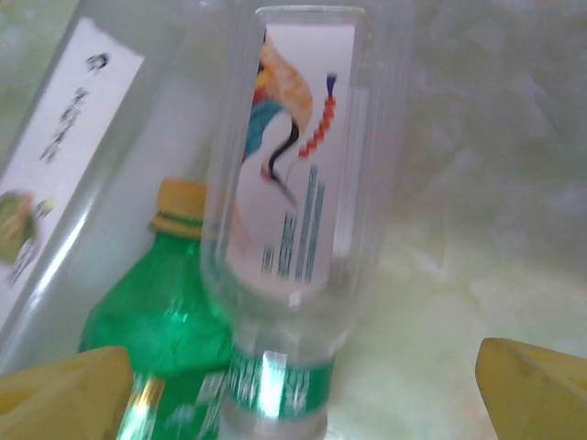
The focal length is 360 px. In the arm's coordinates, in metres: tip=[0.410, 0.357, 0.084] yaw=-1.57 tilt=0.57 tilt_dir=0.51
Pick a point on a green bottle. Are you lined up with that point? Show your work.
Green bottle: pixel (156, 313)
Going straight down, the gripper lands at: (317, 344)
Gap right in the image ≈ -0.056 m
Gap up in the image ≈ 0.008 m
Image right, in the arm's axes = (cos(yaw), sin(yaw)) = (cos(-1.57), sin(-1.57)) = (0.001, -1.000)
Image up, in the arm's axes = (-sin(yaw), cos(yaw)) = (1.000, 0.001)
Move = gap right * image right + gap up * image up = -0.056 * (0.001, -1.000) + 0.008 * (1.000, 0.001) = (0.008, 0.056) m
Target = tip + move = (0.410, 0.357) + (0.008, 0.056) = (0.418, 0.413) m
Distance to move = sqrt(0.008^2 + 0.056^2) = 0.057 m
Lined up (within 0.02 m)? 0.057 >= 0.02, so no
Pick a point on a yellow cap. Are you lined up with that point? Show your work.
Yellow cap: pixel (182, 197)
Going straight down, the gripper lands at: (317, 344)
Gap right in the image ≈ -0.051 m
Gap up in the image ≈ 0.048 m
Image right, in the arm's axes = (cos(yaw), sin(yaw)) = (cos(-1.57), sin(-1.57)) = (0.001, -1.000)
Image up, in the arm's axes = (-sin(yaw), cos(yaw)) = (1.000, 0.001)
Move = gap right * image right + gap up * image up = -0.051 * (0.001, -1.000) + 0.048 * (1.000, 0.001) = (0.048, 0.051) m
Target = tip + move = (0.410, 0.357) + (0.048, 0.051) = (0.458, 0.408) m
Distance to move = sqrt(0.048^2 + 0.051^2) = 0.070 m
Lined up (within 0.02 m)? 0.070 >= 0.02, so no
